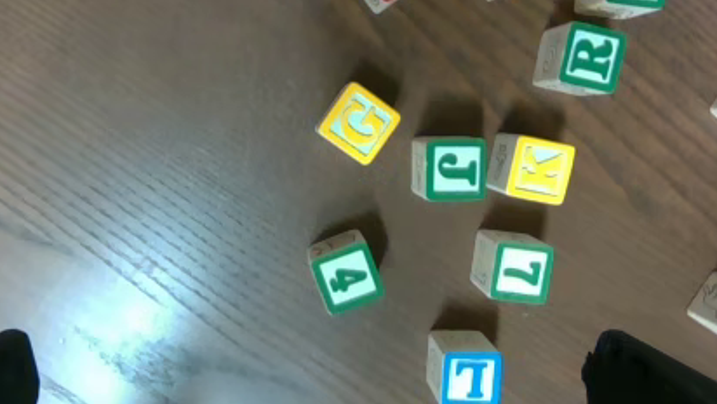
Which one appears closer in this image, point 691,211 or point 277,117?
point 277,117

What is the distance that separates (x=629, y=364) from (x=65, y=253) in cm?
28.0

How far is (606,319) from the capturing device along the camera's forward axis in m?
0.34

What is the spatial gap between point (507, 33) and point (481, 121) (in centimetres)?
4.8

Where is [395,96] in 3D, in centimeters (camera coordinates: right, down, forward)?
(1.9, -5.6, 30.0)

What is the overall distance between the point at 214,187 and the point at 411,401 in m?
0.16

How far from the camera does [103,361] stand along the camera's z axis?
0.984ft

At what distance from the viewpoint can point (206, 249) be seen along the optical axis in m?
0.30

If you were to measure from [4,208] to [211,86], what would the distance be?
0.415ft

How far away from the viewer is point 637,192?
326mm

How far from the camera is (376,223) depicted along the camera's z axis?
0.31 m

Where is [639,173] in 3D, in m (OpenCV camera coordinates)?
(0.154, -0.016, 0.325)

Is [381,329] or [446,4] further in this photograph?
[381,329]

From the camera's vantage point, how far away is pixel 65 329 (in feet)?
0.97

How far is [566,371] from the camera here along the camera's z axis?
337 mm

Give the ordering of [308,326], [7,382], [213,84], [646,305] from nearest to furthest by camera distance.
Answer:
[7,382]
[213,84]
[308,326]
[646,305]

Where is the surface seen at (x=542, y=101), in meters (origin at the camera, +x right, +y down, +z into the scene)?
(0.098, -0.054, 0.311)

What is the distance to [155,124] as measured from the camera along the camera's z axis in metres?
0.28

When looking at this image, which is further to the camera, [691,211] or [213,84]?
[691,211]

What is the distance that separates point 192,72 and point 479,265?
0.597 feet

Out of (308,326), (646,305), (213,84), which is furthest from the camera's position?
(646,305)

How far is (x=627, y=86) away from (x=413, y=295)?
162 mm

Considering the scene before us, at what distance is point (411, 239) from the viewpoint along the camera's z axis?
313 millimetres
